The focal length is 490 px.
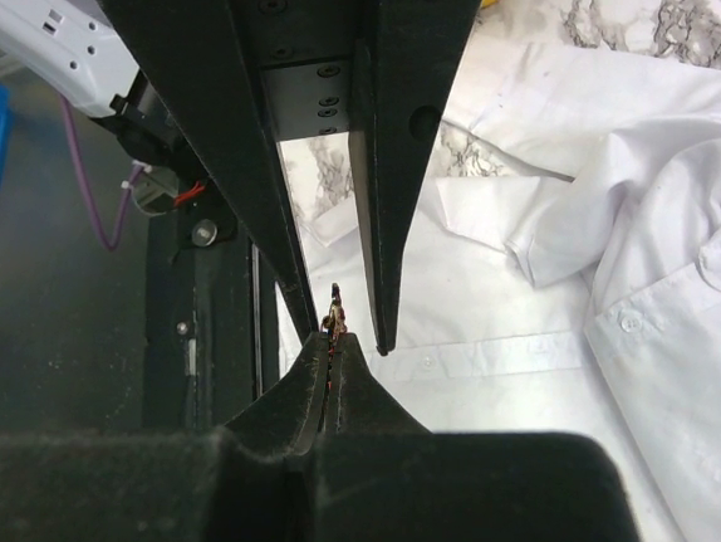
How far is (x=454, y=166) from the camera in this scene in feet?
1.485

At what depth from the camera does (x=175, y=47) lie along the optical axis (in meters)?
0.091

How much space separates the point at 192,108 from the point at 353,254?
34.7cm

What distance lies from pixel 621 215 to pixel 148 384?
44.7cm

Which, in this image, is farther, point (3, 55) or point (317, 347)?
point (3, 55)

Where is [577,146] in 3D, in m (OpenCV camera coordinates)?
(0.179, -0.103, 0.410)

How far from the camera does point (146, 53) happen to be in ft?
0.298

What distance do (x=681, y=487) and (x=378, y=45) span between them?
12.66 inches

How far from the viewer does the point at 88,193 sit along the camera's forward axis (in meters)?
0.592

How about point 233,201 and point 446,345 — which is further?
point 446,345

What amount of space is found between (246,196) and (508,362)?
12.36 inches

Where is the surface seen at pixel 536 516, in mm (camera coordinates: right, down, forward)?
(11, 15, 30)

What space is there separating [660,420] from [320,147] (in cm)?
37.5

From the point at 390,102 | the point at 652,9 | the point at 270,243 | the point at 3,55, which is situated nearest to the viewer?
the point at 390,102

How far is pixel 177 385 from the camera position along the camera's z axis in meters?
0.479

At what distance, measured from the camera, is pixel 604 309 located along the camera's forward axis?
12.55 inches

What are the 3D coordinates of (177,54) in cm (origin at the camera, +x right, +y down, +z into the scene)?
(-3.4, -4.1, 9.2)

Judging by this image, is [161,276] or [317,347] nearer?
[317,347]

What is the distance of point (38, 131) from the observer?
65.8cm

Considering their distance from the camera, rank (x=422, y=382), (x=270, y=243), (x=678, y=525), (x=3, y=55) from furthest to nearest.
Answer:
(x=3, y=55), (x=422, y=382), (x=678, y=525), (x=270, y=243)

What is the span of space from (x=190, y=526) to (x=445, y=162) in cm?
44.9

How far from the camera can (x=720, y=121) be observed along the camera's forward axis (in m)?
0.279

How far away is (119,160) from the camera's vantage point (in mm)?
594
